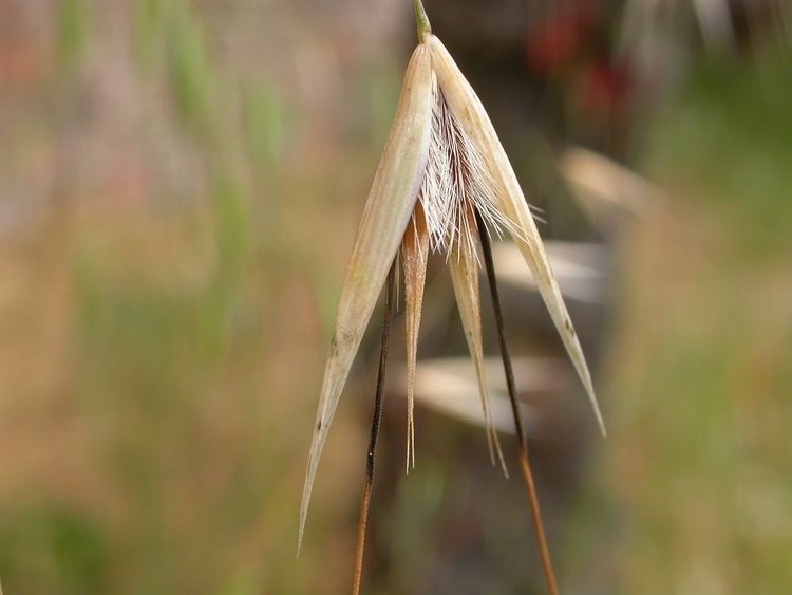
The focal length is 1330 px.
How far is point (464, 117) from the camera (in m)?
0.063
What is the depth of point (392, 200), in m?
0.060
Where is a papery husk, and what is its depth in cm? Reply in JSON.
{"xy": [374, 243], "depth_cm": 5.9}
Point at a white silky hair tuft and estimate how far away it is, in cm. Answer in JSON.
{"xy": [458, 188], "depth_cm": 6.6}
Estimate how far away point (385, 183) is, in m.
0.060
